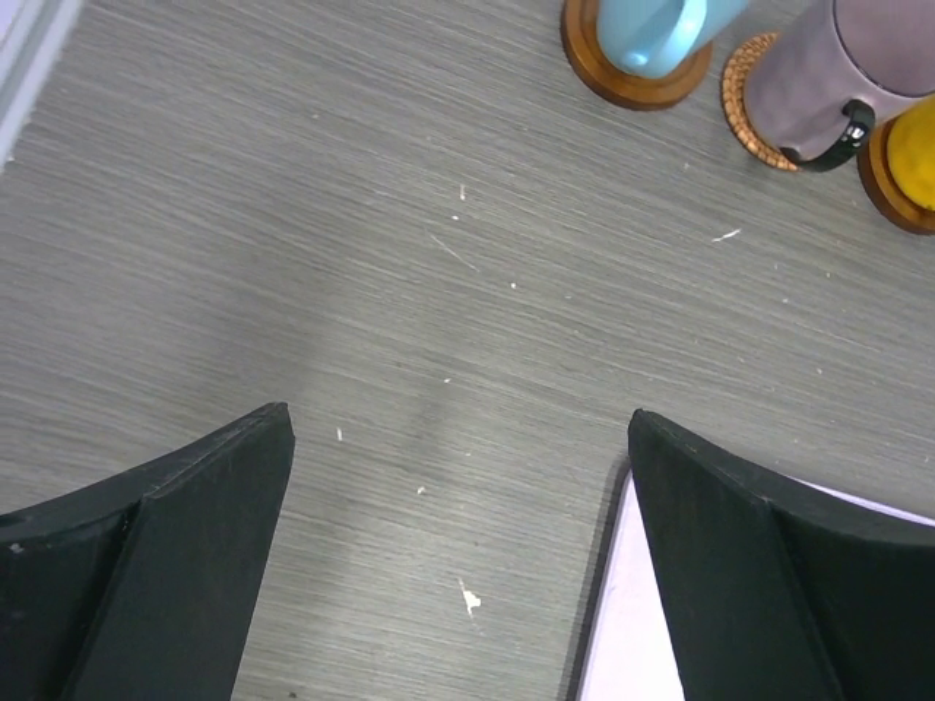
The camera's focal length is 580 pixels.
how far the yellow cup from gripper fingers Approximately 429 millimetres.
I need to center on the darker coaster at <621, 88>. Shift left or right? Right.
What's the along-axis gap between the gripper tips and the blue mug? Approximately 277 millimetres.
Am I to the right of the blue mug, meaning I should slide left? No.
